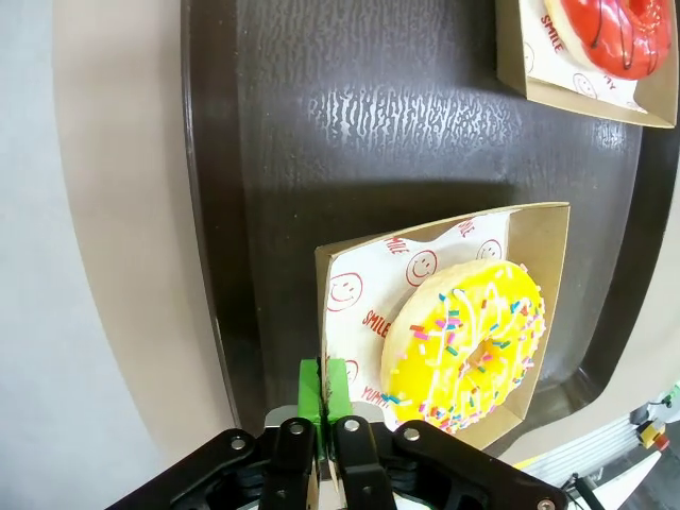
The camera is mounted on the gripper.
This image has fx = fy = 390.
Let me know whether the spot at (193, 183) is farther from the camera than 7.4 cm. Yes
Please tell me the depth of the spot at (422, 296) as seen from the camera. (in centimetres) 16.0
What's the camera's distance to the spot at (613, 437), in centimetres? 68.4
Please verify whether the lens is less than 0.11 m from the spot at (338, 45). No
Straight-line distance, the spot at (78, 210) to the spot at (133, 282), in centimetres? 4.6
